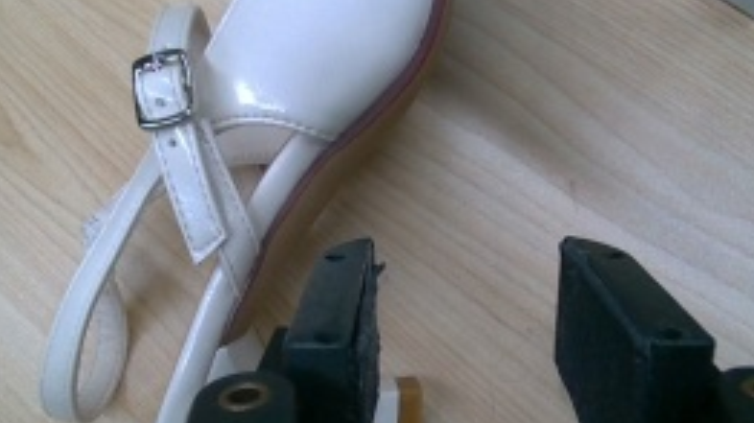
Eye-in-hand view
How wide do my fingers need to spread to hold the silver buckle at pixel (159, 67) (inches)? Approx. 0.4 inches.
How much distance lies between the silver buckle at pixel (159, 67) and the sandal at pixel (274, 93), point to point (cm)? Approx. 2.4 centimeters.
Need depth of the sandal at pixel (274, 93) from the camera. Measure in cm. Approx. 14.0 centimeters.
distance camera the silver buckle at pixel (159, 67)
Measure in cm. Approx. 12.9 centimeters.
